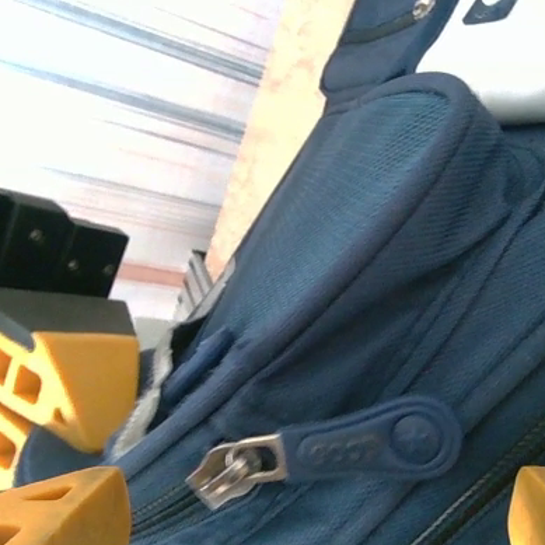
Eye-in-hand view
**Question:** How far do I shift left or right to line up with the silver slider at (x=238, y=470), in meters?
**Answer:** left: 0.016 m

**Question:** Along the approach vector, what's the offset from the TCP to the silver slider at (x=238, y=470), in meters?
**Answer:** 0.008 m

